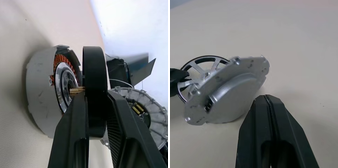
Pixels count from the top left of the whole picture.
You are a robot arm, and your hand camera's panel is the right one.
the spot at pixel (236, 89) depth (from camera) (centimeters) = 10
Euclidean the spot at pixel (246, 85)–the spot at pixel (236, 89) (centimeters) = 1
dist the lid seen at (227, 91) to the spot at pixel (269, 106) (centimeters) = 4
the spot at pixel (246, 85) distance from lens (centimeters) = 11
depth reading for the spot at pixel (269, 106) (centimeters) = 7
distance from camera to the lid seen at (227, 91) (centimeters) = 10
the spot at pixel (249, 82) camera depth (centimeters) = 11
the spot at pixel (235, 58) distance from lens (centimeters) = 9
